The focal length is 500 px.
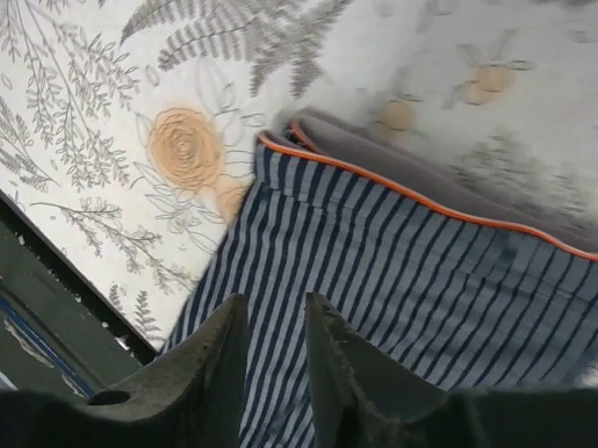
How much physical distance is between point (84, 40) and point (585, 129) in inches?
8.38

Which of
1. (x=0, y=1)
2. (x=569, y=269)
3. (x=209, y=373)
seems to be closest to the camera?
(x=209, y=373)

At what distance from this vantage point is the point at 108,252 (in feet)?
0.912

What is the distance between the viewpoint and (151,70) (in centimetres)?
22.6

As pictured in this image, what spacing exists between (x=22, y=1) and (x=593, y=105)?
24.7 cm

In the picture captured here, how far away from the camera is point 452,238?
0.197 meters

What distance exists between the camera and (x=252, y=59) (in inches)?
8.21

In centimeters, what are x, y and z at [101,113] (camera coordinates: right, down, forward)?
(-9.7, -5.4, 24.3)

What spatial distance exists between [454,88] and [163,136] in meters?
0.131

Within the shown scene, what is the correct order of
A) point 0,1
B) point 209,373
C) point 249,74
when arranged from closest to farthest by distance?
1. point 209,373
2. point 249,74
3. point 0,1

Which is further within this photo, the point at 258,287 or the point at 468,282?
the point at 258,287

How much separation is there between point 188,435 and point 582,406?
0.154ft

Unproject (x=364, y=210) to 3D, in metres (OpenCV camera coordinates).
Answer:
(0.026, -0.005, 0.204)

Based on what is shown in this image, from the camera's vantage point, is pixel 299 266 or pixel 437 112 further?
pixel 299 266

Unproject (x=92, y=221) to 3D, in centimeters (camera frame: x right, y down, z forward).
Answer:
(-11.4, -0.2, 27.3)

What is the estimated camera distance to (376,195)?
0.653 feet

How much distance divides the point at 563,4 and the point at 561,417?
0.569ft

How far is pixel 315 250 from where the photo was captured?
0.732ft

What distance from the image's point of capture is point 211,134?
0.748 ft

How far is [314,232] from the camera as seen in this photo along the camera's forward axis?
0.723 feet

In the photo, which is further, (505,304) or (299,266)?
(299,266)

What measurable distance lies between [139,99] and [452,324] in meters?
0.173

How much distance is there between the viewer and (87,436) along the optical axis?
0.039 metres
